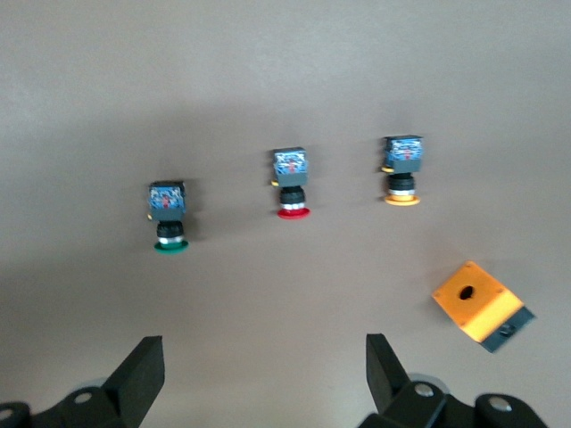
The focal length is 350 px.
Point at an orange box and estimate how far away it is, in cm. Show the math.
Position in the image: (477, 304)
Edge pixels: (459, 326), (504, 285)
Size in pixels = sqrt((504 - 459)^2 + (326 - 285)^2) = 61 px
Physical size: about 7.2 cm
Depth = focal length * physical size / size in pixels = 350 * 7.2 / 61 = 41.3 cm
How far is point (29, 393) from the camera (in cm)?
46.8
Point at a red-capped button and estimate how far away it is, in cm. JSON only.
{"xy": [293, 184], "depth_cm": 37.4}
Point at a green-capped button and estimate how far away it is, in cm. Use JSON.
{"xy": [169, 214], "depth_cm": 37.2}
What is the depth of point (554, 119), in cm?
40.8
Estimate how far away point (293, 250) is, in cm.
43.5
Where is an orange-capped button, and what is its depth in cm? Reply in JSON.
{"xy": [401, 170], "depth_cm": 38.4}
